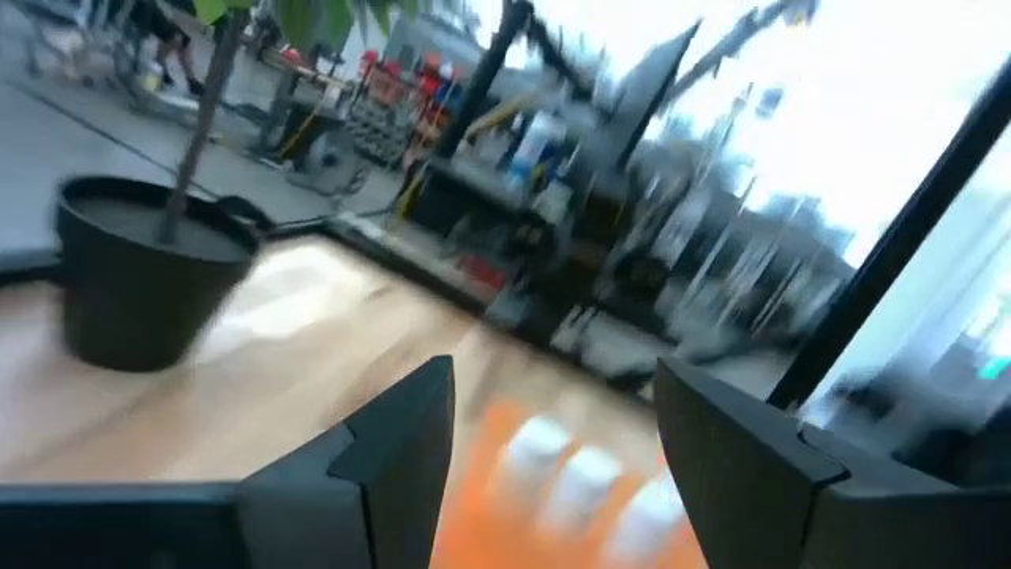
### Estimate the physical length of the plant pot from the picture.
(a) 13.7 cm (b) 23.3 cm
(a)

### From this vantage point, how far off is the plant pot?
(a) 31.4 cm (b) 16.0 cm
(a)

